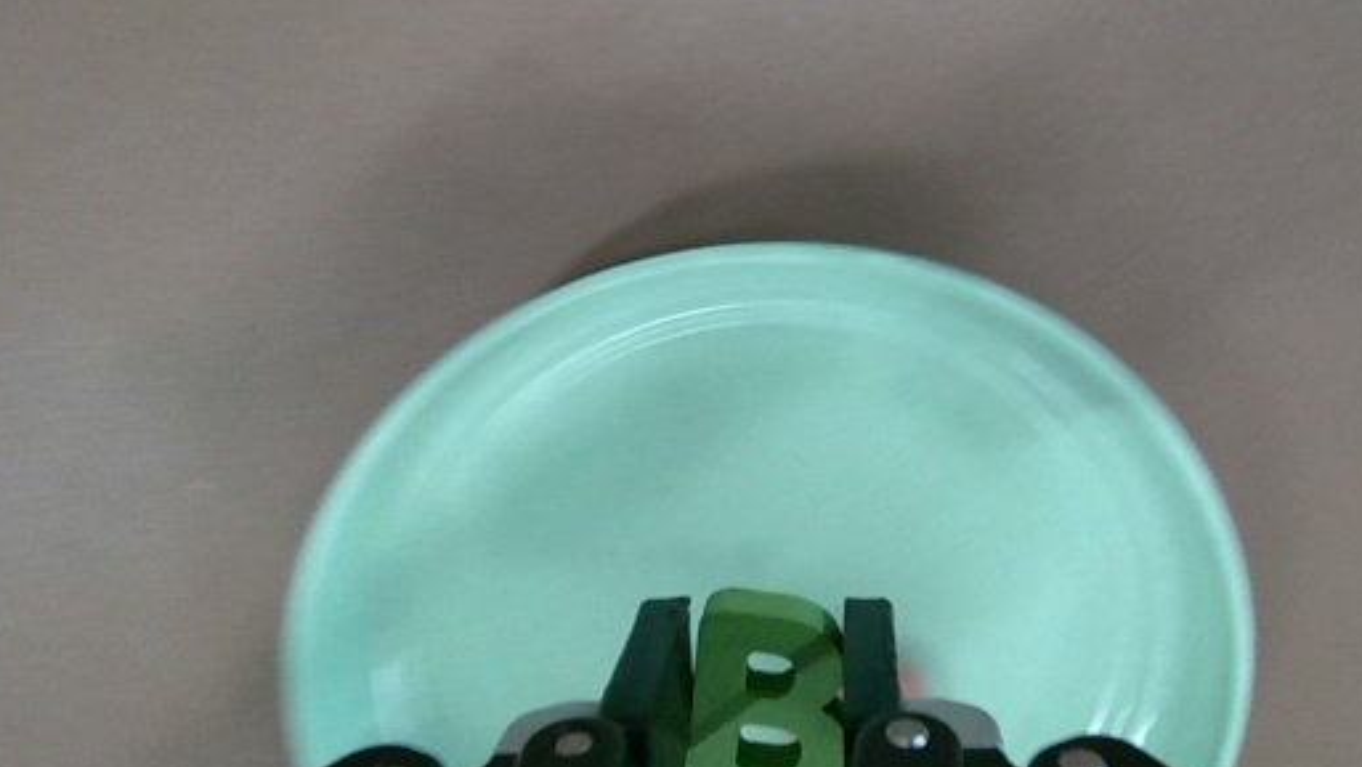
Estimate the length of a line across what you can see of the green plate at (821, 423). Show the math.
True size: about 17.9 cm
Opposite edges: (325, 504), (1230, 523)
Size in pixels = sqrt((1230 - 325)^2 + (523 - 504)^2) = 905 px
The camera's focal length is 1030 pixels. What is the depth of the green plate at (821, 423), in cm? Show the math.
Depth = focal length * true size / size in pixels = 1030 * 17.9 / 905 = 20.4 cm
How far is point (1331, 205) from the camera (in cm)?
21.4
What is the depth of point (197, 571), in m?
0.23
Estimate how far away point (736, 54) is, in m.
0.20
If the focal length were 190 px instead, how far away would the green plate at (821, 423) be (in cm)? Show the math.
Depth = focal length * true size / size in pixels = 190 * 17.9 / 905 = 3.8 cm
